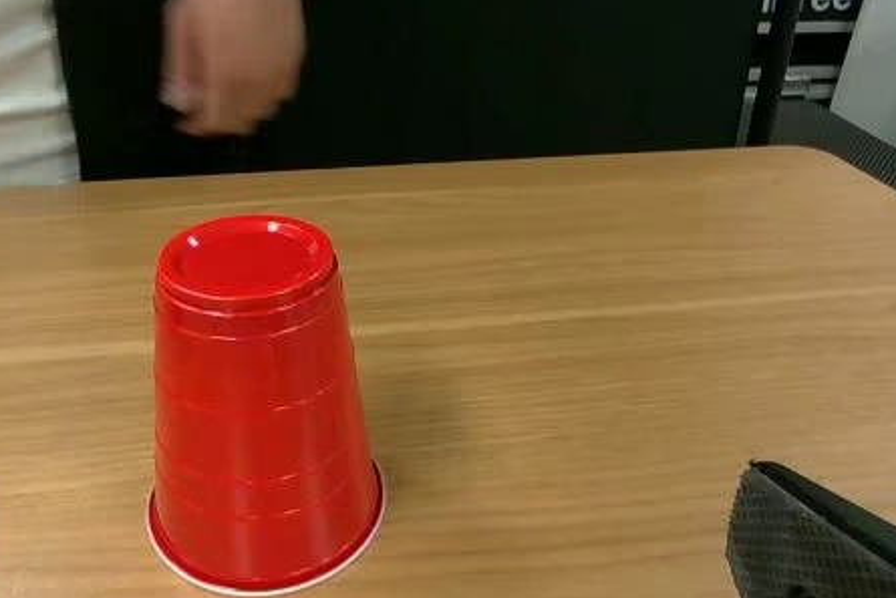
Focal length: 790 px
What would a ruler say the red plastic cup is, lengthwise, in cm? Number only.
13.7
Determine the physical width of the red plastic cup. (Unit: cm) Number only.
7.3
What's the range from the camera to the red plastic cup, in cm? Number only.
26.8
